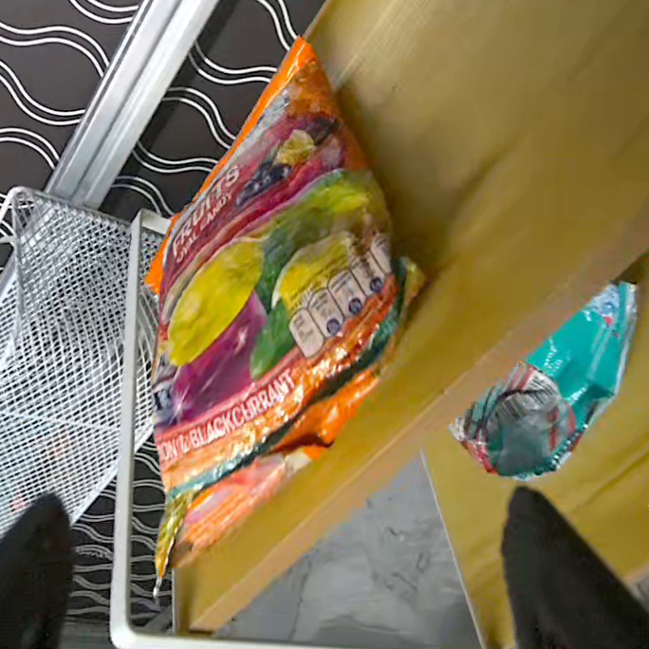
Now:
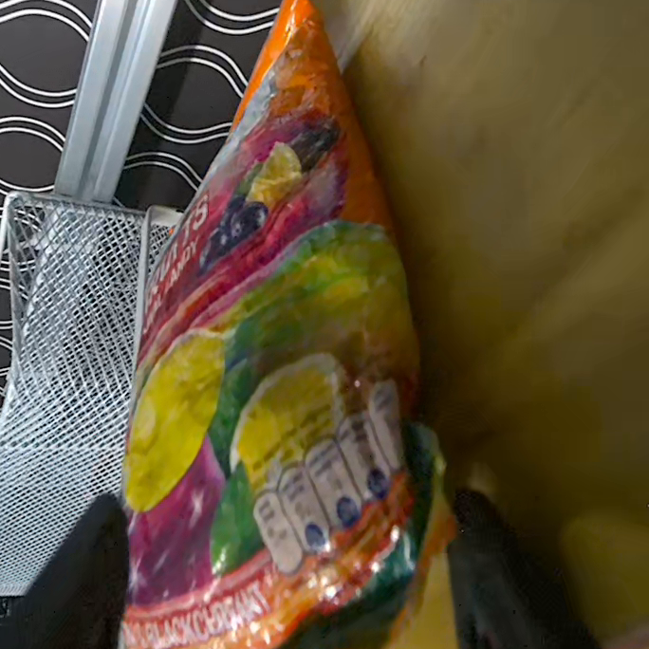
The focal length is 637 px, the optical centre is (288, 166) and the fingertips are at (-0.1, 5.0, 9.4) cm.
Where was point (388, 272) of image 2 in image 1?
[377, 193]
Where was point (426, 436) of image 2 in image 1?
[405, 260]
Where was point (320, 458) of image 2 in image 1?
[338, 281]
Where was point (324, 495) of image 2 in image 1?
[340, 301]
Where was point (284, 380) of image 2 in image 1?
[311, 249]
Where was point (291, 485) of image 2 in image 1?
[318, 301]
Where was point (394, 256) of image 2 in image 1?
[378, 188]
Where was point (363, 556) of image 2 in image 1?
[365, 328]
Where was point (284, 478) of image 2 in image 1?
[313, 299]
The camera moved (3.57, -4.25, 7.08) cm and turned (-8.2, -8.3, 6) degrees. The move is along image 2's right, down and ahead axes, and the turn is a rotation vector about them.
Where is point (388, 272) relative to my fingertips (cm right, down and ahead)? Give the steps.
Same point in image 1: (377, 193)
Lens distortion: small
Corrected for the turn = (377, 193) rotated by (8.2, 8.3, -6) degrees = (472, 86)
Disparity in y = 86 - 272 = -186 px
Pixels from centre = 86 - 166 = -80 px
Depth = (focal length × move down - pixels from centre × move ahead) / disparity = (637 × (-4.25) - (-80) × 7.08) / (-186) = (-2707.25 - (-566.4)) / (-186) = -2140.85 / (-186) = 11.5 cm
Right of the camera = (x - centre x) × depth / focal length = (388 - 288) × 11.5 / 637 = 1.8 cm
Down from the camera = (y - centre y) × depth / focal length = (272 - 166) × 11.5 / 637 = 1.9 cm
Offset = (right, down, depth) - fingertips = (1.8, 1.9, 11.5) - (-0.1, 5.0, 9.4) = (1.9, -3.1, 2.1) cm
Between the fingers? no
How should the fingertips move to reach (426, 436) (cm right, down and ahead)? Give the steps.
Same point in image 1: (405, 260)
Lens distortion: small
Corrected for the turn = (405, 260) rotated by (8.2, 8.3, -6) degrees = (507, 152)
Disparity in y = 152 - 436 = -284 px
Pixels from centre = 152 - 166 = -14 px
Depth = (focal length × move down - pixels from centre × move ahead) / disparity = (637 × (-4.25) - (-14) × 7.08) / (-284) = (-2707.25 - (-99.12)) / (-284) = -2608.13 / (-284) = 9.2 cm
Right of the camera ≈ 2.0 cm
Down from the camera ≈ 3.7 cm
Offset = (right, down, depth) - fingertips = (2.0, 3.7, 9.2) - (-0.1, 5.0, 9.4) = (2.1, -1.3, -0.2) cm
Between the fingers? maybe
